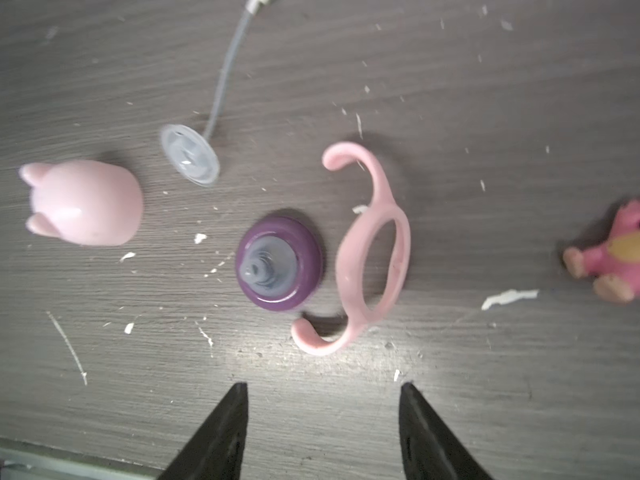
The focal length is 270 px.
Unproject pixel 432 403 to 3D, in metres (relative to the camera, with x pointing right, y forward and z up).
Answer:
(0.079, 0.184, -0.106)

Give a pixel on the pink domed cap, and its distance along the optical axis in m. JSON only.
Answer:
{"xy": [86, 203], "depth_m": 0.206}

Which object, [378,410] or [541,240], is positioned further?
[378,410]

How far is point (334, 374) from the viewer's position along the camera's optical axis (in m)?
0.202

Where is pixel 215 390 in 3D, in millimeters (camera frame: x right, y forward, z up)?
(-88, 227, -118)

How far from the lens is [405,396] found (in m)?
0.090

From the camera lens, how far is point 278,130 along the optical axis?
212 millimetres

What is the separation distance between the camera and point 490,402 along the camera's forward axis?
17.5 centimetres

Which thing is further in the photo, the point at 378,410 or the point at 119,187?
the point at 119,187

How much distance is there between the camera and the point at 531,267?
169 millimetres

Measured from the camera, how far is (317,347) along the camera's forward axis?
0.651 feet

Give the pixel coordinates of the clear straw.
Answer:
(190, 158)

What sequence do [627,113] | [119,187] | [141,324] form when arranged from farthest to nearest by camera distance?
[141,324], [119,187], [627,113]

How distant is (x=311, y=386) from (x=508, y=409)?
5.34 inches

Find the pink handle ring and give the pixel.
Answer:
[384,196]

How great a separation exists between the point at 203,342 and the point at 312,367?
9.7cm

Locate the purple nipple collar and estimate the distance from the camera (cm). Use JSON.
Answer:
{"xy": [280, 263], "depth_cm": 19.0}

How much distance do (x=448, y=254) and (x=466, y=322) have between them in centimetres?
4.4

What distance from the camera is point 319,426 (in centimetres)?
20.5

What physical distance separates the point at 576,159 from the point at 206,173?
10.01 inches

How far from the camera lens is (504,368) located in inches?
6.81
